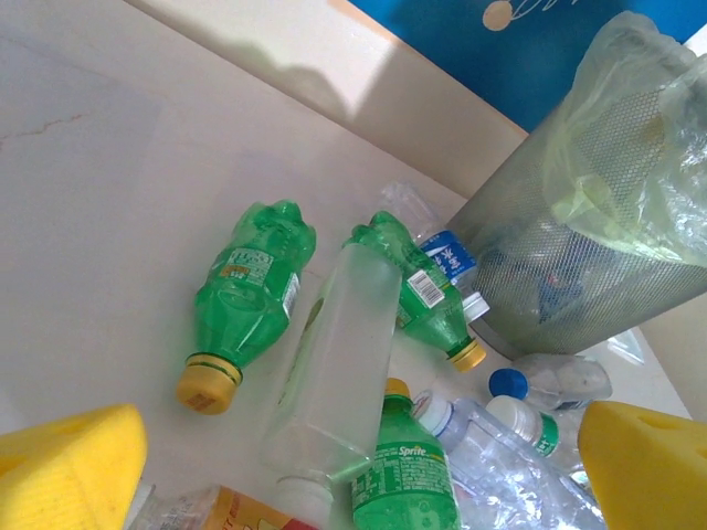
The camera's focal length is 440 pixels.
- Of left or right, which half of the picture lacks the blue cap at (506, 381)?
- left
- In a swap of the green bottle at (246, 297) and the blue cap at (506, 381), is the blue cap at (506, 381)'s trip across the image toward the right or left?
- left
- For an arm entering from the left edge of the camera's view, which of the Sprite bottle at (431, 309) or the yellow cap at (210, 381) is first in line?
- the yellow cap
- If this photo were mirrored horizontally, would the yellow cap at (210, 381) appear to the right or left of the Sprite bottle at (431, 309)?
- right
- Does the green bottle at (246, 297) appear somewhere other than right of the photo's centre?
- yes
